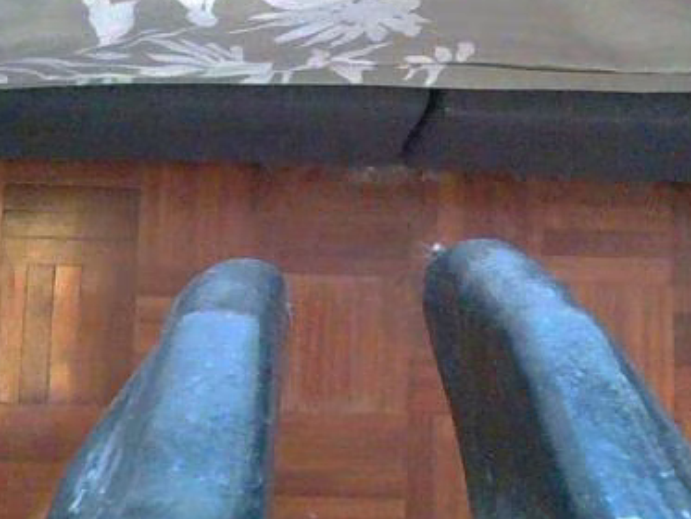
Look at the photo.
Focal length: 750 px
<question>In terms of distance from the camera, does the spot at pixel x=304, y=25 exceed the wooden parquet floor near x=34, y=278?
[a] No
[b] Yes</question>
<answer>a</answer>
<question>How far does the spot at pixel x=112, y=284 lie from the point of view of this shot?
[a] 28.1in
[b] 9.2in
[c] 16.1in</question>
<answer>a</answer>
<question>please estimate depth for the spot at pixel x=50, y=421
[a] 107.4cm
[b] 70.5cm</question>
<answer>b</answer>
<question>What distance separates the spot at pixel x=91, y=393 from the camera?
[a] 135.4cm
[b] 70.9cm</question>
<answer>b</answer>
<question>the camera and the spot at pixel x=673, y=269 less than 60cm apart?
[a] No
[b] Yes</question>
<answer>a</answer>
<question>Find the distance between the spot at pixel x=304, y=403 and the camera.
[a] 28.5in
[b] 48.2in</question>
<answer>a</answer>
